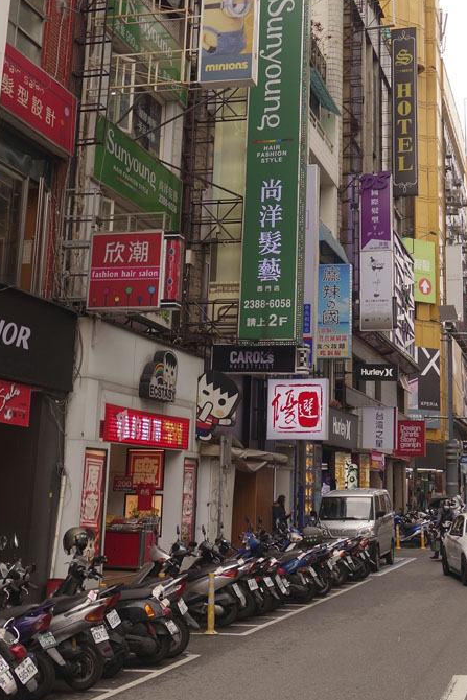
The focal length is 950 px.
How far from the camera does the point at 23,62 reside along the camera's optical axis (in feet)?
53.1

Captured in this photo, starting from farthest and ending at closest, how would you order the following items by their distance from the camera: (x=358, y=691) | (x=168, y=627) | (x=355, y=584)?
(x=355, y=584), (x=168, y=627), (x=358, y=691)

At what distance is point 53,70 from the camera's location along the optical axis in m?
18.2

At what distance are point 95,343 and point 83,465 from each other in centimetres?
233

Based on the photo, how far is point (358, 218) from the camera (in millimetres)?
42660

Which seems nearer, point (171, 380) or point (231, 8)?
point (231, 8)

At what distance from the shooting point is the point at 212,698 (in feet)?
31.6

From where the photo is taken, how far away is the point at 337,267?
3406 centimetres

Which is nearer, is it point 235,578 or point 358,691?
point 358,691

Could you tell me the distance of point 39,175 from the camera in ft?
58.9

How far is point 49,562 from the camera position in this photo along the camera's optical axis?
1744 centimetres

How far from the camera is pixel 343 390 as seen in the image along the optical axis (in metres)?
41.4

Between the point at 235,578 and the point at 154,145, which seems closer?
the point at 235,578

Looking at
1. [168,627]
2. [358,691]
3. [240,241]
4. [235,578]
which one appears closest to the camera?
[358,691]

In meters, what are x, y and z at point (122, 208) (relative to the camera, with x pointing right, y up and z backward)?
(-2.47, 3.16, -21.15)

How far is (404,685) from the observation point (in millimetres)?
9880

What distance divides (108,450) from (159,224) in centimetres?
577

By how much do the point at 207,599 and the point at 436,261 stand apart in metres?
59.0

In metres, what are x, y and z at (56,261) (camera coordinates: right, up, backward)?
(-3.35, 1.69, -18.25)

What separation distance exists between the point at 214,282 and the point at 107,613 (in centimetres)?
1702

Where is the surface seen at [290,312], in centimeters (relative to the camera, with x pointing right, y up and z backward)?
(139, 90, -2293)

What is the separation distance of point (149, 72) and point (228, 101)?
663cm

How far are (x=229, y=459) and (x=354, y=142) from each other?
23.8 meters
